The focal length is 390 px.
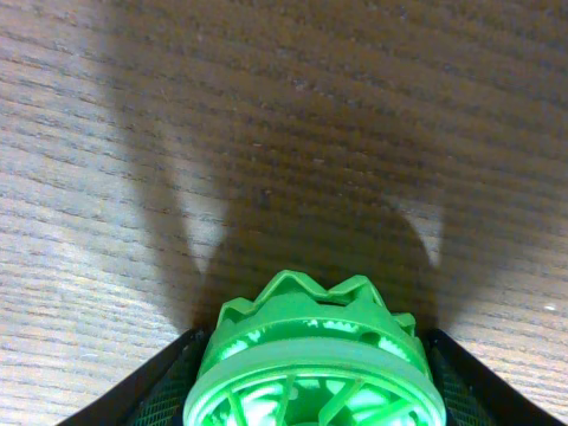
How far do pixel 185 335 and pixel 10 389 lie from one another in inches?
2.44

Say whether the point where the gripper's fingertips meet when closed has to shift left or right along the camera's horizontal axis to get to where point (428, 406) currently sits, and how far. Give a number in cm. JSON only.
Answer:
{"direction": "right", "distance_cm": 2.2}

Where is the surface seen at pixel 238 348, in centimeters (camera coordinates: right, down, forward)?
(-0.9, 2.6, 7.6)

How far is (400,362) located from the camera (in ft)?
0.225

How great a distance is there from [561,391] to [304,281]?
85mm

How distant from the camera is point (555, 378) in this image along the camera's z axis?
10.0 centimetres

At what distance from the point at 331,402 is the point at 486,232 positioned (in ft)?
0.150

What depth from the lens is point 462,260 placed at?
81 millimetres

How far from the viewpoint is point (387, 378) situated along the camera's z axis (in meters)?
0.066

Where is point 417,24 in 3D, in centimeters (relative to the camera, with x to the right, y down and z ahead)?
(2.0, -2.9, 5.8)

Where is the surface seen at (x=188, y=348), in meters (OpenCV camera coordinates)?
(-0.020, 0.029, 0.083)

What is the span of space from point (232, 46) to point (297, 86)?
0.039 feet

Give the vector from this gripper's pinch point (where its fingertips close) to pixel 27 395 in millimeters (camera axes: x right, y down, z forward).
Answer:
(-77, 18, 17)

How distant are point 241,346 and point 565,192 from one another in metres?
0.070

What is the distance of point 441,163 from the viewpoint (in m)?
0.069

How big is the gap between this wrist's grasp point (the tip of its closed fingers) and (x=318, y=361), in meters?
0.031

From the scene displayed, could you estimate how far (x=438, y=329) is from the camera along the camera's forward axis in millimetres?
88

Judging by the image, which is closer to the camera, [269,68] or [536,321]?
[269,68]

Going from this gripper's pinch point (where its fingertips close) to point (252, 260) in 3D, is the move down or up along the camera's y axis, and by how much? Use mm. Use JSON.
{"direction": "up", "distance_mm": 24}

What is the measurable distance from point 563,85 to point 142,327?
0.101m

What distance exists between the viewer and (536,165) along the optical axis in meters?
0.068

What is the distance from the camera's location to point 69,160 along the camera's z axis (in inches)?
2.88

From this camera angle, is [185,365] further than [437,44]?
Yes

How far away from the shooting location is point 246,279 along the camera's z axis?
8.6 cm
